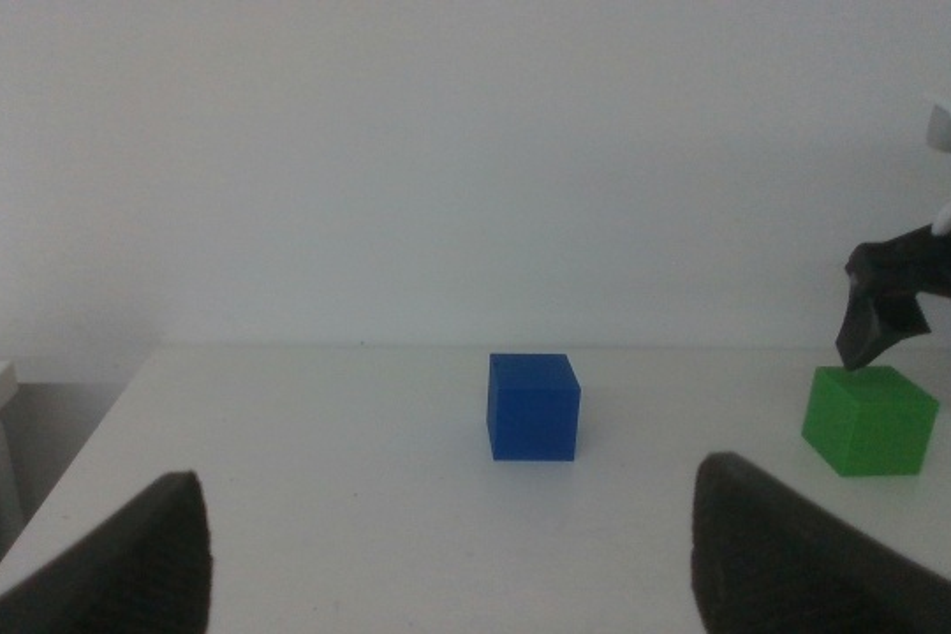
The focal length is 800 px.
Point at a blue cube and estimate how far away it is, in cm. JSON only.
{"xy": [532, 405], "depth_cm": 48.3}
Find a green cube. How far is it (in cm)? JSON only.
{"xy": [869, 420], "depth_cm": 46.8}
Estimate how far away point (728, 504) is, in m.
0.104
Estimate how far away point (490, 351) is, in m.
0.661
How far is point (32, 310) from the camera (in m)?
0.651
